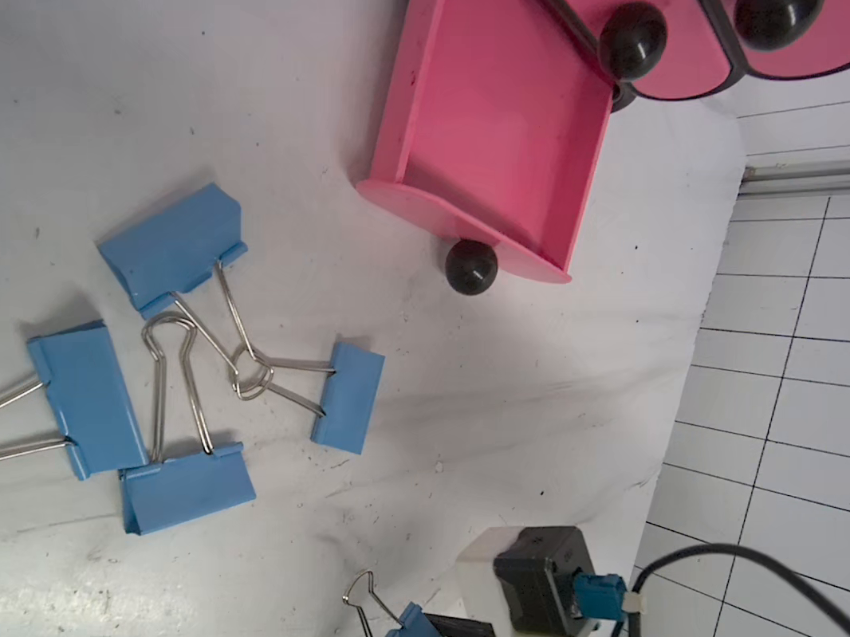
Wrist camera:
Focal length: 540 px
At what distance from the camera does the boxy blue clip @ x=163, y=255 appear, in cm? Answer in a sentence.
Seen from the camera, the boxy blue clip @ x=163, y=255 lies at a depth of 19.8 centimetres.
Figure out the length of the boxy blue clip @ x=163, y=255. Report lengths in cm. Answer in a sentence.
The estimate for the length of the boxy blue clip @ x=163, y=255 is 5.1 centimetres.
